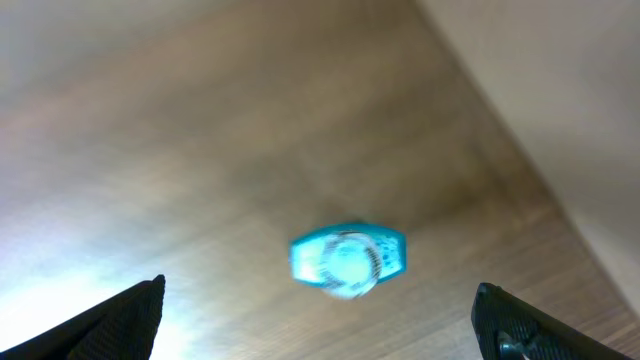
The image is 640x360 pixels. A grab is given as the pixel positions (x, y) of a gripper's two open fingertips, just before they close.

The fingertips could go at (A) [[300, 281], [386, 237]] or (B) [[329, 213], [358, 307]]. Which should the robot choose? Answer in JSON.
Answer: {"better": "B", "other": "finger_hits_object"}

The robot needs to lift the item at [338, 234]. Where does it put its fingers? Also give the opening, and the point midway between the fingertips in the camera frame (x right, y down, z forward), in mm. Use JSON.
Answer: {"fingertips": [[339, 215], [361, 302]], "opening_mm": 80, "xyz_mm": [30, 72, 297]}

